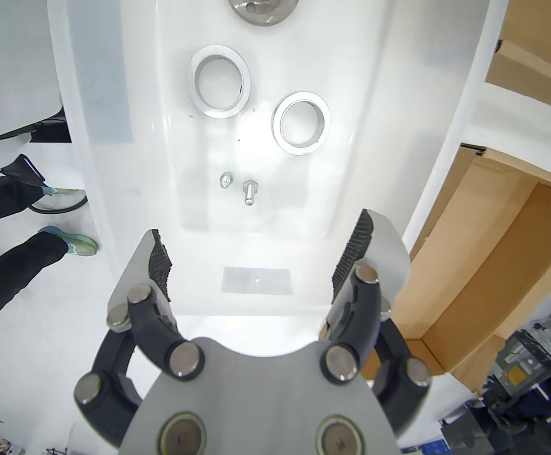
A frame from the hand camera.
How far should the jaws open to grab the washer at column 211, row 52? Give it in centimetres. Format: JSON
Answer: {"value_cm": 4.8}
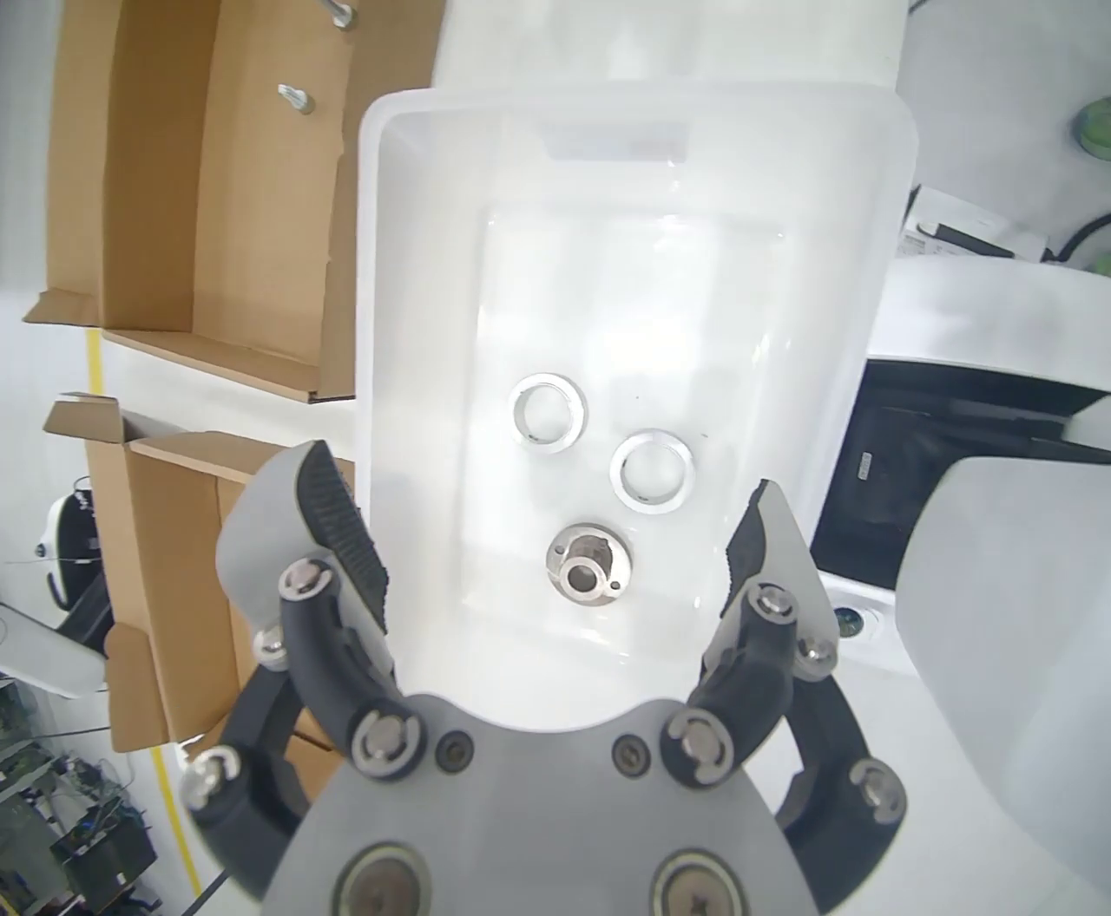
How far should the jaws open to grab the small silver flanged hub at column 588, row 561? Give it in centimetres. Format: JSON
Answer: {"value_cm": 5.5}
